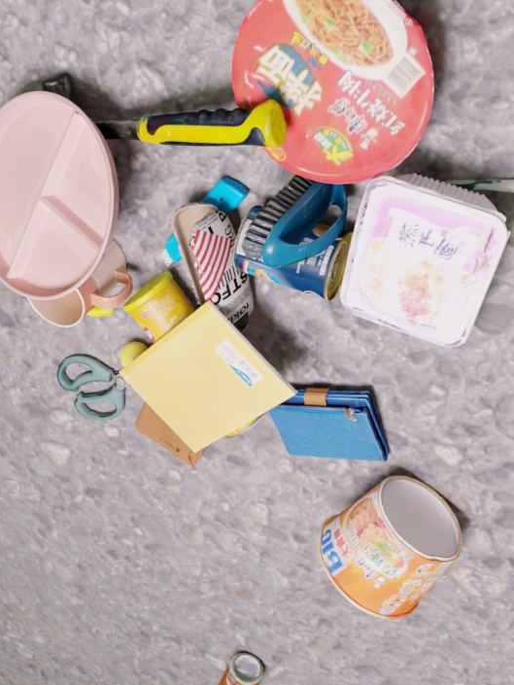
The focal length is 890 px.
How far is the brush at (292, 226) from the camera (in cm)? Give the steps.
Edges: (256, 261), (342, 185)
Actual size across the view ≈ 11.3 cm
Apparent size = √((342 − 256)² + (261 − 185)²) = 115 px
Distance = focal length × actual size / apparent size = 890 × 11.3 / 115 = 87.5 cm
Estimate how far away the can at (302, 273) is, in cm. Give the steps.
Edges: (238, 235), (344, 268)
Actual size across the view ≈ 11.7 cm
Apparent size = √((344 − 238)² + (268 − 235)²) = 111 px
Distance = focal length × actual size / apparent size = 890 × 11.7 / 111 = 93.8 cm
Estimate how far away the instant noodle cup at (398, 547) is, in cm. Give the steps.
Edges: (435, 490), (344, 597)
Actual size across the view ≈ 17.0 cm
Apparent size = √((435 − 344)² + (597 − 490)²) = 140 px
Distance = focal length × actual size / apparent size = 890 × 17.0 / 140 = 108.1 cm
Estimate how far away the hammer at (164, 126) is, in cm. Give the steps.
Edges: (41, 89), (284, 118)
Actual size across the view ≈ 25.4 cm
Apparent size = √((284 − 41)² + (118 − 89)²) = 245 px
Distance = focal length × actual size / apparent size = 890 × 25.4 / 245 = 92.3 cm
